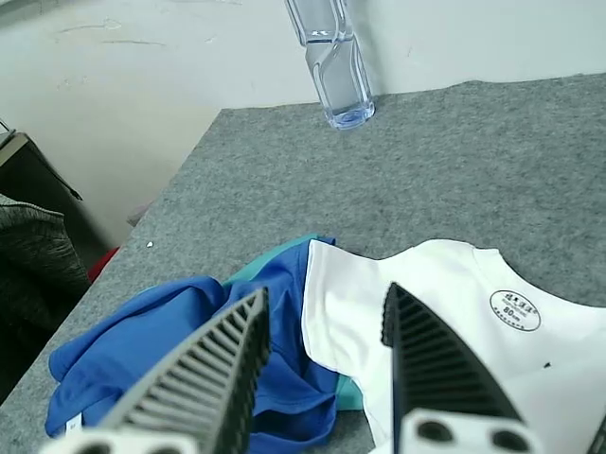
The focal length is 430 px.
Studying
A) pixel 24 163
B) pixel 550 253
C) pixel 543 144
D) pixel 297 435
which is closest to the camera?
pixel 297 435

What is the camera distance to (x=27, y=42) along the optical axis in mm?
738

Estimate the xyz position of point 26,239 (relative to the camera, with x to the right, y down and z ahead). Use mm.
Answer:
(-415, 18, 648)

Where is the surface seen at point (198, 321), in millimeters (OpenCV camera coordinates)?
(-80, 72, 332)

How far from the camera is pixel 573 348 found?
0.893 ft

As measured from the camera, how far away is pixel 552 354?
0.900ft

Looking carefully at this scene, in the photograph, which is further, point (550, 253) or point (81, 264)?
point (81, 264)

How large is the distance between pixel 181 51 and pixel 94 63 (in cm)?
19.1

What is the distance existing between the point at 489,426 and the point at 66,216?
45.85 inches

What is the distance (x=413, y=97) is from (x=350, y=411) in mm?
384

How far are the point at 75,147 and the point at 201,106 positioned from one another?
393 millimetres

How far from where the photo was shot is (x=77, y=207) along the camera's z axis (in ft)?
3.603

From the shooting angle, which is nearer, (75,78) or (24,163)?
(75,78)

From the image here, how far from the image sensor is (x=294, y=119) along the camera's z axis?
590 millimetres

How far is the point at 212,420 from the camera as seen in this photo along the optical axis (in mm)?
81

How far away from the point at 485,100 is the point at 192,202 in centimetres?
36.5

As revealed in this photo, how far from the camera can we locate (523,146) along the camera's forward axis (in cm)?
41.4

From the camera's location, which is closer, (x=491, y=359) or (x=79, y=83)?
(x=491, y=359)

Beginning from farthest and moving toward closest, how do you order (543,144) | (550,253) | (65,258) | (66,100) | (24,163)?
(24,163) → (66,100) → (65,258) → (543,144) → (550,253)

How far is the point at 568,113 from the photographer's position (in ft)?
1.388

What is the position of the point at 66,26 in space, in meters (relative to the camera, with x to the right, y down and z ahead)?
(-0.372, -0.321, 0.679)

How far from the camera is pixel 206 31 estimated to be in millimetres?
593

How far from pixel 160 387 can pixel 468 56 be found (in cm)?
50.7
